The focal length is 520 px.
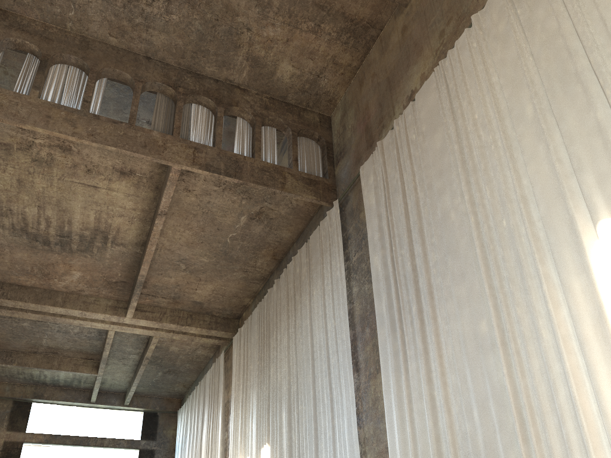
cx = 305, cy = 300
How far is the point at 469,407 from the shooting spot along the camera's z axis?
6.43 m

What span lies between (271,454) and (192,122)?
25.4 feet

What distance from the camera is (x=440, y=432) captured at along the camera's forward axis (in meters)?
6.92

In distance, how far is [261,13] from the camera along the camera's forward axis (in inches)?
416

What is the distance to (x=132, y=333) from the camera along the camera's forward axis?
1843 centimetres

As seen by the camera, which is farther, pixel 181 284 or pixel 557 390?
pixel 181 284

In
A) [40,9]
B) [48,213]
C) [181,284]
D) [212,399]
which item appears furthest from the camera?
[212,399]

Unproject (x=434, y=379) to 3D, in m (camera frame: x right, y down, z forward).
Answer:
(1.78, 1.10, 7.25)

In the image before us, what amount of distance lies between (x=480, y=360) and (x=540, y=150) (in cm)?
255

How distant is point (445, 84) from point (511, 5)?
1.39 meters

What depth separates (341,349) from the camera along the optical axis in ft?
32.4

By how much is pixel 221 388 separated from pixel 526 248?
43.8 feet

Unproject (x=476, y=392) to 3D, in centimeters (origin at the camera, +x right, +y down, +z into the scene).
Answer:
(206, 111, 632)

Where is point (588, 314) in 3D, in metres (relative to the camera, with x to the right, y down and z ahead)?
(2.75, 0.14, 5.10)

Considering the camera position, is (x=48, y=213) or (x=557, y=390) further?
(x=48, y=213)

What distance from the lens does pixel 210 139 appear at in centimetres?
1145

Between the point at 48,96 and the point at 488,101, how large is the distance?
817cm

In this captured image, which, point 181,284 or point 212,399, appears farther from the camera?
point 212,399

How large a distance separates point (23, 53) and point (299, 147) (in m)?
6.13

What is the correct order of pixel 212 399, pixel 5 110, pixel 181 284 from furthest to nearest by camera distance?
pixel 212 399 > pixel 181 284 > pixel 5 110

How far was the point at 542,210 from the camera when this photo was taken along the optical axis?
5.82 metres

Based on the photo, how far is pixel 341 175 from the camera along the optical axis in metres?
11.7

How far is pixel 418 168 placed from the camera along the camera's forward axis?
8448mm
